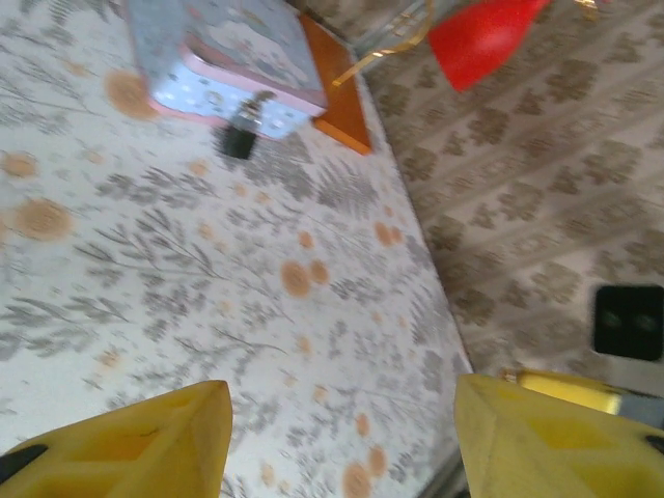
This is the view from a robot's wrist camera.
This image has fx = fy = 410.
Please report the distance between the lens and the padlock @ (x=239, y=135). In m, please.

0.398 m

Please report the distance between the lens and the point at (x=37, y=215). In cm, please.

25.3 cm

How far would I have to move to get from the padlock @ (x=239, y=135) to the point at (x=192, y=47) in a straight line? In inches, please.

4.0 in

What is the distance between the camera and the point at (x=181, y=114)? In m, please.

0.370 m

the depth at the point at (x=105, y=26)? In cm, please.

34.7 cm

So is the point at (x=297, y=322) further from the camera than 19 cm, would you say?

yes

